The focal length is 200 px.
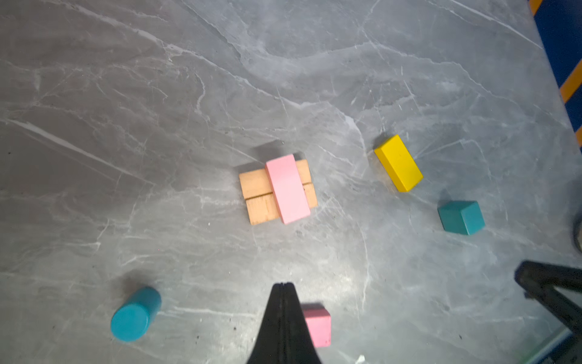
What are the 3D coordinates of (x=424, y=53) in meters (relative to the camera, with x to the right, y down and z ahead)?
(0.198, -0.163, 0.285)

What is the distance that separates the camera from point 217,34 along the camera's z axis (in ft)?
0.75

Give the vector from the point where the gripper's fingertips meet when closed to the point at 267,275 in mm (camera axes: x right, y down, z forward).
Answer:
(-17, 48, 128)

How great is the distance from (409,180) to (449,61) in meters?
0.19

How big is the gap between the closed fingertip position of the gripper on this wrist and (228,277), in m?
0.14

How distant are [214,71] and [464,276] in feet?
1.30

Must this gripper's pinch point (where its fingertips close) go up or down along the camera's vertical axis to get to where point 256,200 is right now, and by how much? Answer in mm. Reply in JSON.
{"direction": "up", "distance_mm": 29}

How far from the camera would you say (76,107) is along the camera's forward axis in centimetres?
19.7

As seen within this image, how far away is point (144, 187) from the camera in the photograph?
20.4cm

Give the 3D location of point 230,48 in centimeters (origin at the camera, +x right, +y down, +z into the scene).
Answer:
(-6.0, -13.7, 23.1)

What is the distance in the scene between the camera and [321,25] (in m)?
0.26

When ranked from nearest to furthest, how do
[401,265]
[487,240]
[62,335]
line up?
[62,335]
[401,265]
[487,240]

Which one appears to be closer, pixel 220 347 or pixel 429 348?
pixel 220 347

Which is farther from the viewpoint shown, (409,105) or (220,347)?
(409,105)

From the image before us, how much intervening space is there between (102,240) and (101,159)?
0.238 feet

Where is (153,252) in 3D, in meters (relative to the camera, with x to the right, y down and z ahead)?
(-0.128, 0.068, 0.201)

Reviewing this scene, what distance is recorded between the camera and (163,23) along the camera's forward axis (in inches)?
8.59

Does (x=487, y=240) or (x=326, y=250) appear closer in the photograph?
(x=326, y=250)

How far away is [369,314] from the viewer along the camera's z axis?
0.24 meters

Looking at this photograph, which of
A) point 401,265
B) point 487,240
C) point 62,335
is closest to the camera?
point 62,335

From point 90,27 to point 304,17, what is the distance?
0.751 ft

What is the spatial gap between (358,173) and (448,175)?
0.14m

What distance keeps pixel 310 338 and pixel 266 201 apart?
15.3 centimetres

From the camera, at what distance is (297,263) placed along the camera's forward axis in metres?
0.23

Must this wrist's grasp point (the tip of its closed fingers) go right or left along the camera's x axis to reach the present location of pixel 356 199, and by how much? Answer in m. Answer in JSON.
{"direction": "right", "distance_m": 0.090}

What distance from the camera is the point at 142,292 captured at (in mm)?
189

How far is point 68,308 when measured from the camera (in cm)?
18.5
